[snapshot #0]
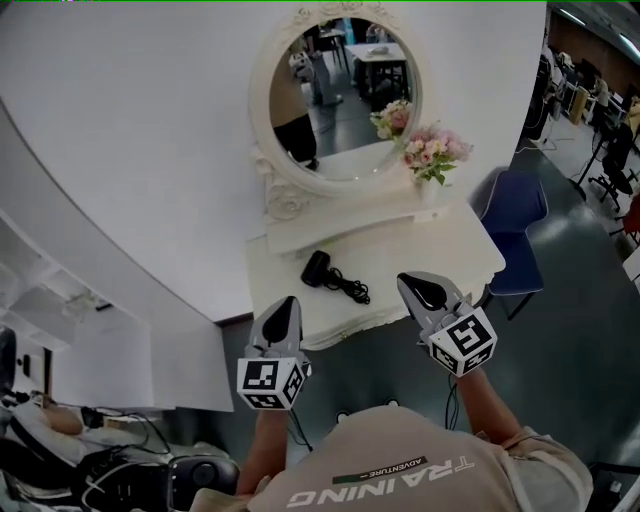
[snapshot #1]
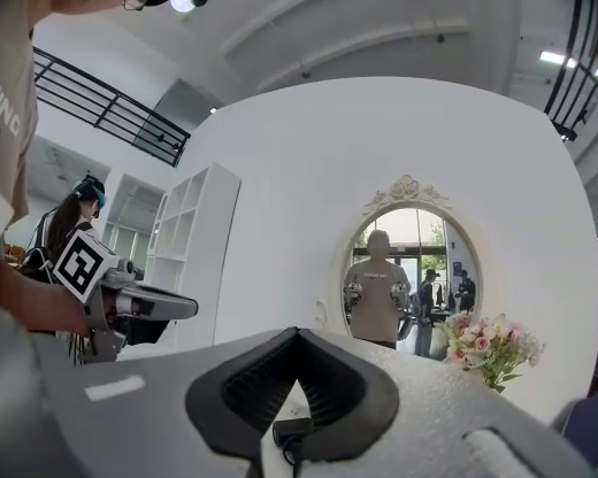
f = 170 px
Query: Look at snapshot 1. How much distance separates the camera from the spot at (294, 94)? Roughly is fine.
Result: It's 45 inches away.
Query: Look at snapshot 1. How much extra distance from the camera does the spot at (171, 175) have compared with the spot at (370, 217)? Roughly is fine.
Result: Estimated 69 inches.
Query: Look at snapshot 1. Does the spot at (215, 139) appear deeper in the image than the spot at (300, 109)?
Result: yes
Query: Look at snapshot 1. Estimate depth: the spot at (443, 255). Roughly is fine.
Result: It's roughly 18 inches from the lens.
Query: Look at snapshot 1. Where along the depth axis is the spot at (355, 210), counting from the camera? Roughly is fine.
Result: Around 26 inches.
